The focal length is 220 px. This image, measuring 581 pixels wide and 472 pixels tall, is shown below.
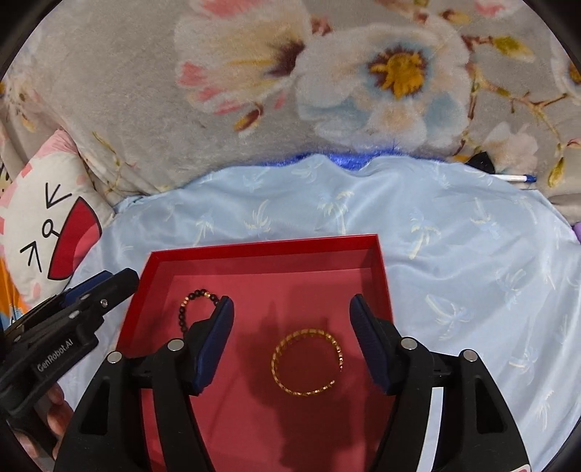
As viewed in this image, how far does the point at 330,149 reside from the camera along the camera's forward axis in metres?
0.29

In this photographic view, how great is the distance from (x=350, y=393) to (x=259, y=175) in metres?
0.29

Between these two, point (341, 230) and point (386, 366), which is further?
point (341, 230)

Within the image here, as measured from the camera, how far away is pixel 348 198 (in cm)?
22.5

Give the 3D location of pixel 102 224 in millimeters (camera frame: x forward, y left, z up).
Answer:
(358, 409, 43)

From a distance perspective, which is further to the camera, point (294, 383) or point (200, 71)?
point (200, 71)

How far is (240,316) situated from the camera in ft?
0.68

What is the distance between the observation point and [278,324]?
19.6cm

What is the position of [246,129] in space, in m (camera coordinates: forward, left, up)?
(0.274, 0.063, 0.157)

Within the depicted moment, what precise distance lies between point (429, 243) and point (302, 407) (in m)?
0.19

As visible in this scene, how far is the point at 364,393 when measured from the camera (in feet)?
0.47

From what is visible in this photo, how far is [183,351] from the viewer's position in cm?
6.9

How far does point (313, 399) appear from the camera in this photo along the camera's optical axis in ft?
0.48

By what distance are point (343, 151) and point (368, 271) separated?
0.575ft

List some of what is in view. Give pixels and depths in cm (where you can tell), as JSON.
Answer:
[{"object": "cat-face cushion", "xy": [47, 225]}, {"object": "shallow red cardboard tray", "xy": [261, 247], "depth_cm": 19.9}, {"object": "gold chain bangle", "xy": [307, 363]}]

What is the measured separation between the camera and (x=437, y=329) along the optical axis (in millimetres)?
155

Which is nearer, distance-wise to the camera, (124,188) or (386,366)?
(386,366)

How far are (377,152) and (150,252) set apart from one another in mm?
354
